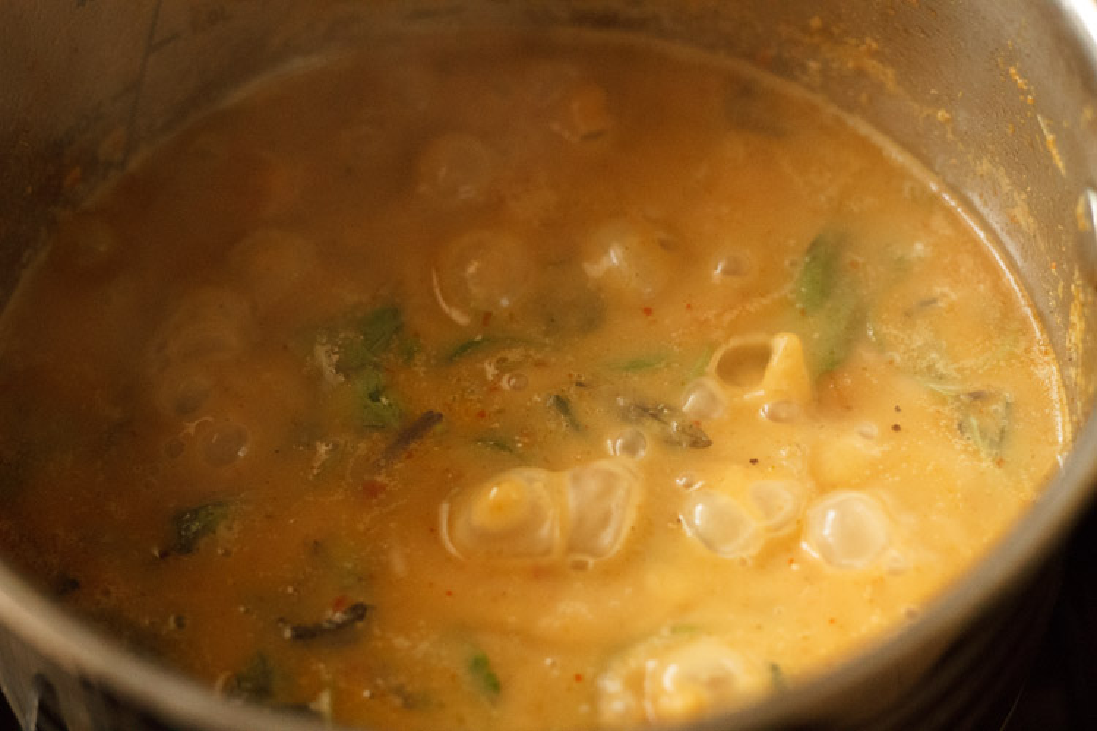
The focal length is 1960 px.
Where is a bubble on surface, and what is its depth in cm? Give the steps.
Pixel: (676, 680)
Endpoints: (598, 695), (758, 665)
Size in the image = √((758 − 598)² + (695 − 665)²) = 163 px
True size ≈ 2.5 cm
Depth = focal length × true size / size in the image = 1960 × 2.5 / 163 = 30.1 cm
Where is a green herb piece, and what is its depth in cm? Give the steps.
Pixel: (827, 304)
Endpoints: (822, 233), (830, 370)
Size in the image = √((830 − 822)² + (370 − 233)²) = 137 px
True size ≈ 2.5 cm
Depth = focal length × true size / size in the image = 1960 × 2.5 / 137 = 35.8 cm
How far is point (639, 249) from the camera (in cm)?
36.3
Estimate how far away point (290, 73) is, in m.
0.398
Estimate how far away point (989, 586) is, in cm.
25.5
